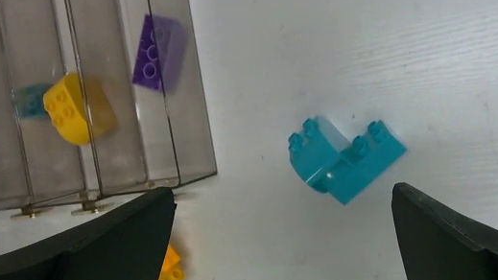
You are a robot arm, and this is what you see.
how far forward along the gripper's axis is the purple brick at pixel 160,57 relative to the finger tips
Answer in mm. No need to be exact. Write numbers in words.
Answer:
One hundred eighty-six millimetres
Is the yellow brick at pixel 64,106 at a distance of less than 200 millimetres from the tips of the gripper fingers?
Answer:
No
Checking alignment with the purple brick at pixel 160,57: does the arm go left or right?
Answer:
Left
